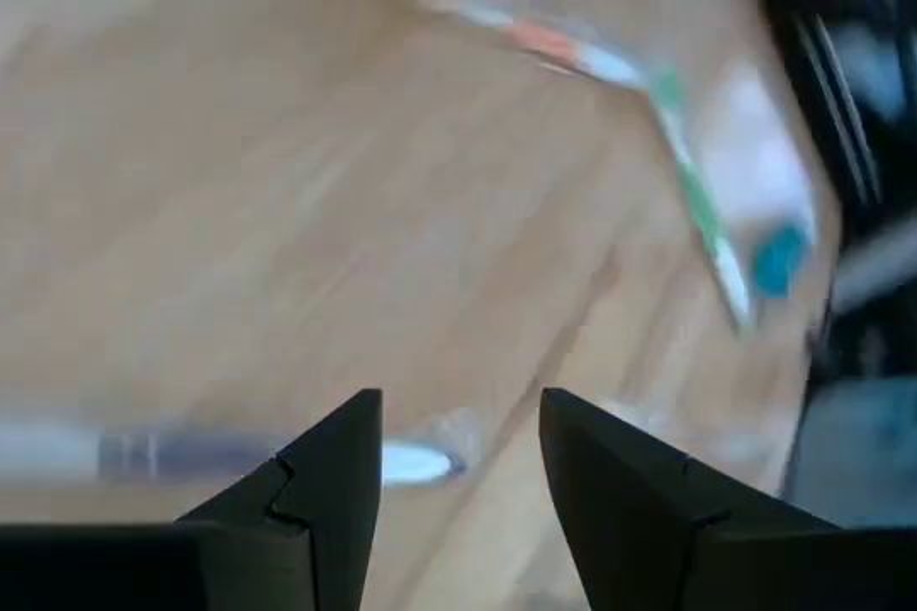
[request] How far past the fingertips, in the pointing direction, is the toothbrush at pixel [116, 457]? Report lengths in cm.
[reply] 1.8 cm
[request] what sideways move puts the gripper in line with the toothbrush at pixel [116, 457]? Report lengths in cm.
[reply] 8.3 cm left
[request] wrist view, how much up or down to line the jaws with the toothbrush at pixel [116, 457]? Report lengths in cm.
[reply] 2.5 cm down
